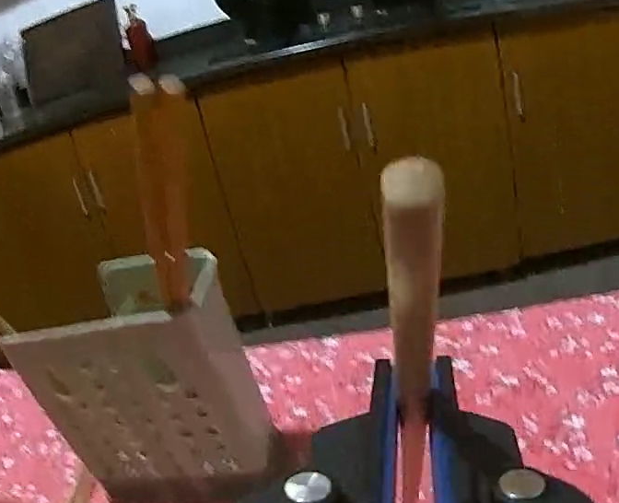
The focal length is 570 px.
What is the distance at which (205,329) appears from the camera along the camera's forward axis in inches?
11.02

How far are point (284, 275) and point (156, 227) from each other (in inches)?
53.69

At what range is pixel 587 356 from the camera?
35.9 cm

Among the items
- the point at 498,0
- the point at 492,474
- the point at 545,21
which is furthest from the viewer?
the point at 498,0

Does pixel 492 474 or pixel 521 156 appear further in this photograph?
pixel 521 156

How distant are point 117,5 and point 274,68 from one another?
893 millimetres

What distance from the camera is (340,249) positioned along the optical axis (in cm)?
153.5

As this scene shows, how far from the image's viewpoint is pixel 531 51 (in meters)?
1.253

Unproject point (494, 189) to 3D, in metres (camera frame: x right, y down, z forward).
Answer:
(0.482, -0.164, 1.425)

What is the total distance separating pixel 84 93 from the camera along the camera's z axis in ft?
5.689

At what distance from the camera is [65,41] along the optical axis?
182.9 centimetres

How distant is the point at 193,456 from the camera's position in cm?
31.6

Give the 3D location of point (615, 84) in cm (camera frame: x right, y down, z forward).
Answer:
(77.7, -43.7, 126.2)

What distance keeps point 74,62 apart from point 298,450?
1.905 m

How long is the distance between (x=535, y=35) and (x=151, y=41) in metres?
1.271

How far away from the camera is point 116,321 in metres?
0.268

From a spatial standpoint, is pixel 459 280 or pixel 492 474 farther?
pixel 459 280

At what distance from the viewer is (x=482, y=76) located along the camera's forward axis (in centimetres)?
129.3

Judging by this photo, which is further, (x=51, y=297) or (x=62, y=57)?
(x=62, y=57)

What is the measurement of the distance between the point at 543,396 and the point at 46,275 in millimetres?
1632

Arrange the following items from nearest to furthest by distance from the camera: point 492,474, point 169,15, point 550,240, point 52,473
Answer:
point 492,474 → point 52,473 → point 550,240 → point 169,15

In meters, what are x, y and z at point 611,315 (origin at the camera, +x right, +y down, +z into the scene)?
(0.229, 0.051, 0.388)

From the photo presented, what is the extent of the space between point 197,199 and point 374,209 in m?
0.473
